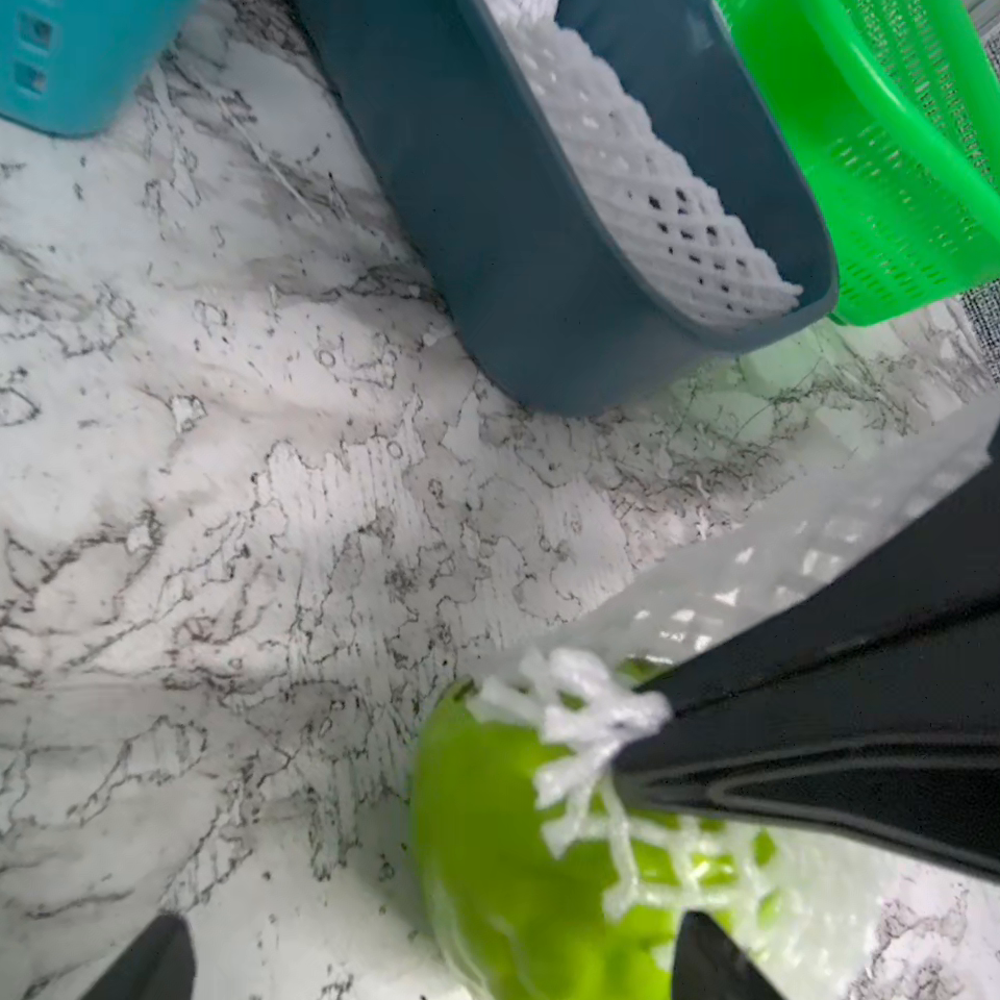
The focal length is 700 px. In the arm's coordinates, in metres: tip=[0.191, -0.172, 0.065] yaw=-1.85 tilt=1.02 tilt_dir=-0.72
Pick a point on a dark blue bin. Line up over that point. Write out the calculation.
Dark blue bin: pixel (479, 184)
Where the gripper would land: (256, 924)
Error right in the picture ≈ 0.031 m
Error up in the picture ≈ 0.169 m
Picture right, in the arm's axes = (cos(yaw), sin(yaw)) = (cos(-1.85), sin(-1.85)) = (-0.276, -0.961)
Picture up, in the arm's axes = (-sin(yaw), cos(yaw)) = (0.961, -0.276)
Move = error right * picture right + error up * picture up = 0.031 * (-0.276, -0.961) + 0.169 * (0.961, -0.276) = (0.154, -0.076) m
Goal = tip + move = (0.191, -0.172) + (0.154, -0.076) = (0.345, -0.248) m
Length of the move = sqrt(0.154^2 + (-0.076)^2) = 0.172 m
Already lined up (within 0.02 m)? 0.172 >= 0.02, so no
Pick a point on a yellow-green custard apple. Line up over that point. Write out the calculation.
Yellow-green custard apple: pixel (535, 921)
Where the gripper would land: (256, 924)
Error right in the picture ≈ 0.026 m
Error up in the picture ≈ 0.001 m
Picture right, in the arm's axes = (cos(yaw), sin(yaw)) = (cos(-1.85), sin(-1.85)) = (-0.276, -0.961)
Picture up, in the arm's axes = (-sin(yaw), cos(yaw)) = (0.961, -0.276)
Move = error right * picture right + error up * picture up = 0.026 * (-0.276, -0.961) + 0.001 * (0.961, -0.276) = (-0.006, -0.025) m
Goal = tip + move = (0.191, -0.172) + (-0.006, -0.025) = (0.185, -0.197) m
Length of the move = sqrt((-0.006)^2 + (-0.025)^2) = 0.026 m
Already lined up (within 0.02 m)? 0.026 >= 0.02, so no
